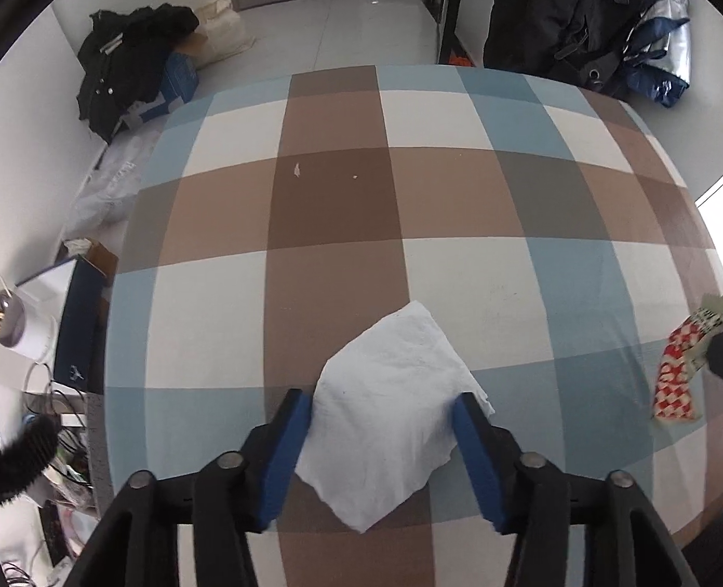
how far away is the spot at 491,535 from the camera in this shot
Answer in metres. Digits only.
0.097
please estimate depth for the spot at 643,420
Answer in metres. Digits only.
0.108
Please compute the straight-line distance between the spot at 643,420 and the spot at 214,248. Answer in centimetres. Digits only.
24.1
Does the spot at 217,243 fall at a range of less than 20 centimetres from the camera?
yes
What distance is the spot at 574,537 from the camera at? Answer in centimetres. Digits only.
9.1
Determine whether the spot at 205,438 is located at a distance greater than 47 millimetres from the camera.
yes
